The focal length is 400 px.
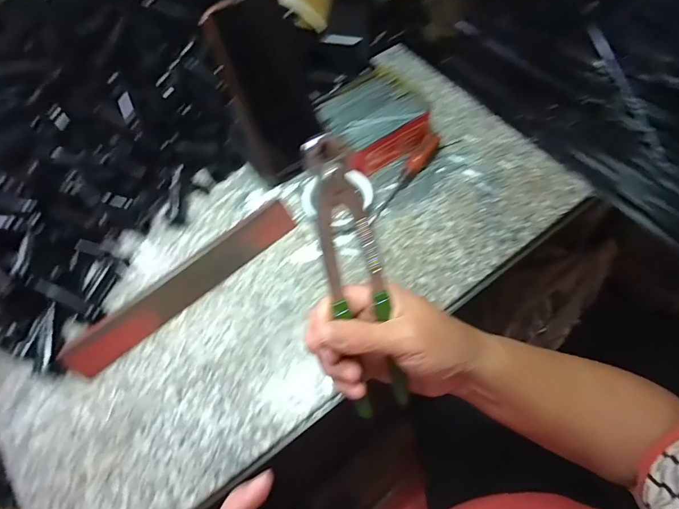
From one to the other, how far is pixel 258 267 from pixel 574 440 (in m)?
0.335

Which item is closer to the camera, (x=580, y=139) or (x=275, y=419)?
(x=275, y=419)

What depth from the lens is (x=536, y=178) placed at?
1.582 ft

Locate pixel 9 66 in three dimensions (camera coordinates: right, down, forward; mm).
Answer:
(-365, -207, 483)

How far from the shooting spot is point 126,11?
0.523 m

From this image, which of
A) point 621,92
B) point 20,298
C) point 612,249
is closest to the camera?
point 20,298

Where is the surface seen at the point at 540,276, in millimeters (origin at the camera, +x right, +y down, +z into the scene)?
(451, 51, 881)

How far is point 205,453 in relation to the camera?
35.3 centimetres

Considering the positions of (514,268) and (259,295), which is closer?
(259,295)

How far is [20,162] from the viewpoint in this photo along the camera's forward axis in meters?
0.458

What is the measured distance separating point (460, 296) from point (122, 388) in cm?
34.3

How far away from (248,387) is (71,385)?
0.573 ft

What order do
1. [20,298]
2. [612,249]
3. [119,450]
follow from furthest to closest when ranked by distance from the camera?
[612,249], [20,298], [119,450]

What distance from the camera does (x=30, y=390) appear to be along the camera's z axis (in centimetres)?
39.3

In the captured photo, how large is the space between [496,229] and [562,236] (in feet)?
1.572

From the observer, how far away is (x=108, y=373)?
1.299 ft

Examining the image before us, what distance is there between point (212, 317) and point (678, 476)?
1.307ft

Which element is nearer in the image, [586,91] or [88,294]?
[88,294]

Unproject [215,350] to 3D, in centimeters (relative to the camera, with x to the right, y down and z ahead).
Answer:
(-12.1, 9.6, 40.1)

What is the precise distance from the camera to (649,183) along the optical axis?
458mm

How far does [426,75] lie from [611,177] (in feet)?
0.932

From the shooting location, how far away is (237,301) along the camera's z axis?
1.396ft

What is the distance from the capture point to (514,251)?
1.419 feet
